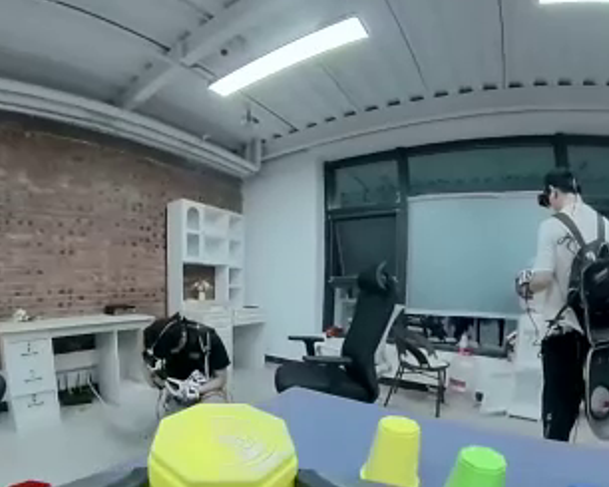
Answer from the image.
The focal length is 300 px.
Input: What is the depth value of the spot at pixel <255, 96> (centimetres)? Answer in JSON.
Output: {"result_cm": 307}
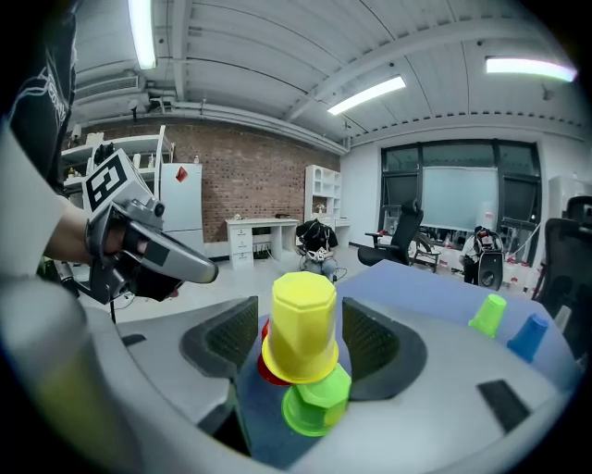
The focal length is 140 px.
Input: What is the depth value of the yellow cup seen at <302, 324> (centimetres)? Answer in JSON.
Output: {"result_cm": 8}
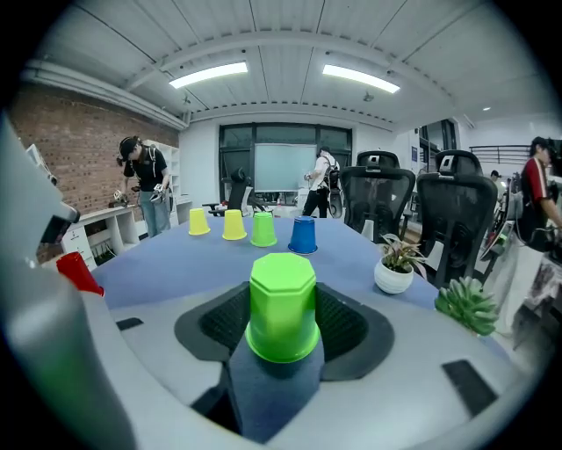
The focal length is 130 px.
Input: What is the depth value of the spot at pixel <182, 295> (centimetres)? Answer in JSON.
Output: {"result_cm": 15}
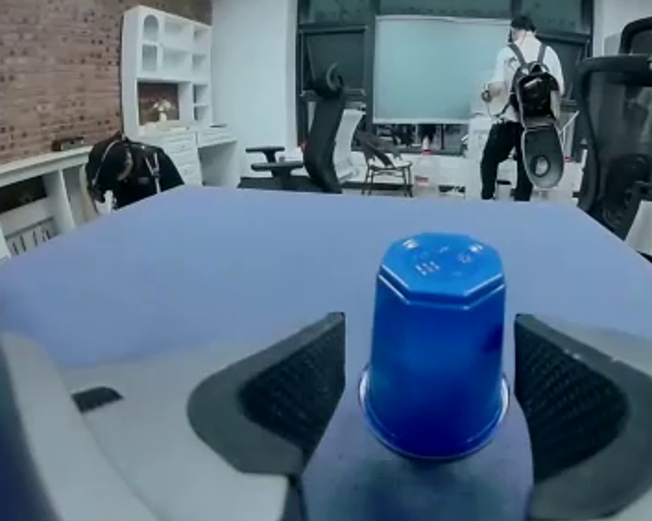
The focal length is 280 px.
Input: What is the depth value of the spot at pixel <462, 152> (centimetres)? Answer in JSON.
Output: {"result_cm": 278}
